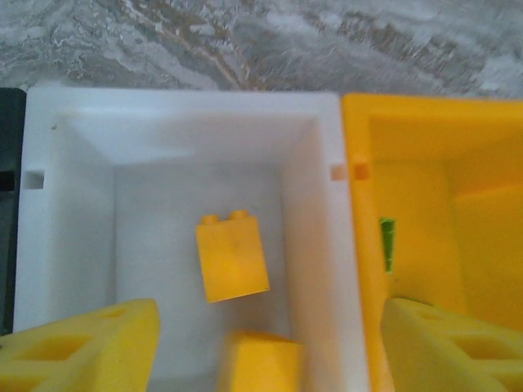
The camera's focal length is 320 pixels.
hand lateral shift for the black bin seen at column 7, row 163 (inches) = 4 left
the orange bin seen at column 425, row 139 left/right of gripper = right
forward gap from the gripper tips along the tool axis to the white bin seen at column 180, row 102 (inches) = 2
horizontal and vertical end effector correction for the white bin seen at column 180, row 102 (inches) = 1 left, then 2 up
the orange brick seen at column 233, row 256 horizontal side vs hand = left
Fingers up or down in cam image for the black bin seen at column 7, row 163 = up
Gripper-view vertical move to the orange bin seen at column 425, row 139 = up
